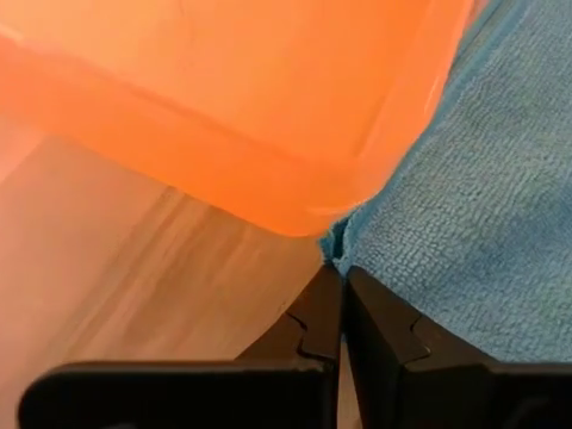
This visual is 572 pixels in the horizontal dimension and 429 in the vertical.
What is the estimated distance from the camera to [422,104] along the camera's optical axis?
0.141m

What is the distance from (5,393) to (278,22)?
15.7cm

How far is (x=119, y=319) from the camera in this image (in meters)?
0.118

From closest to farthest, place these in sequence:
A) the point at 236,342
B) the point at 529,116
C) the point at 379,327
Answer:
the point at 379,327
the point at 236,342
the point at 529,116

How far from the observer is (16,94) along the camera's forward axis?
0.146 m

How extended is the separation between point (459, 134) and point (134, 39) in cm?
13.0

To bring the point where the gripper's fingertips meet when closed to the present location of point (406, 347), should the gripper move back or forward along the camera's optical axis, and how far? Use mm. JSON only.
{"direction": "back", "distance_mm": 48}

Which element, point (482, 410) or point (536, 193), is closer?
point (482, 410)

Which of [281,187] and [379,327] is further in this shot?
[281,187]

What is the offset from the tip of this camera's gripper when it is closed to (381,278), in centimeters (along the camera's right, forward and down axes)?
(1.2, 0.8, -0.1)

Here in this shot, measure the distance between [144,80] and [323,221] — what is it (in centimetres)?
8.7

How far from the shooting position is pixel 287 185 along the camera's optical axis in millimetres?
132

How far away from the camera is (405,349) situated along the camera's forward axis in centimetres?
6.0

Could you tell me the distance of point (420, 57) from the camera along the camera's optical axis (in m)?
0.150

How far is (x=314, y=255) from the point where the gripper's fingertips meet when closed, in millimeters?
20

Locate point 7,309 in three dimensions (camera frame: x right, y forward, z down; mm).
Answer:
(-83, 120, 28)

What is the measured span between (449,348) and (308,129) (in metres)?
0.098

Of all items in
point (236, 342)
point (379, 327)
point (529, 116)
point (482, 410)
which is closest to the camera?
point (482, 410)

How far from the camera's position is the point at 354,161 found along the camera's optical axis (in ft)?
0.443

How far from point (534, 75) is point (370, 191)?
0.084 metres

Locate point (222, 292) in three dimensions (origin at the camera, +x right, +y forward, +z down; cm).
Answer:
(-1.9, 12.1, 2.4)

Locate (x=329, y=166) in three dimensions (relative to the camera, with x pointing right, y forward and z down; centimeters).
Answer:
(1.5, 13.5, -1.7)

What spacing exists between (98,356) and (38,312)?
0.076ft

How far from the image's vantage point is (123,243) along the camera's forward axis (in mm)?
127

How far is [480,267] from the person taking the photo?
0.119 meters

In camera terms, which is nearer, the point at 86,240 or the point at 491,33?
the point at 86,240

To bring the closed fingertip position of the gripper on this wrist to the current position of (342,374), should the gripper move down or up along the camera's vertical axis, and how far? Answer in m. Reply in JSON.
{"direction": "down", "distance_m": 0.027}
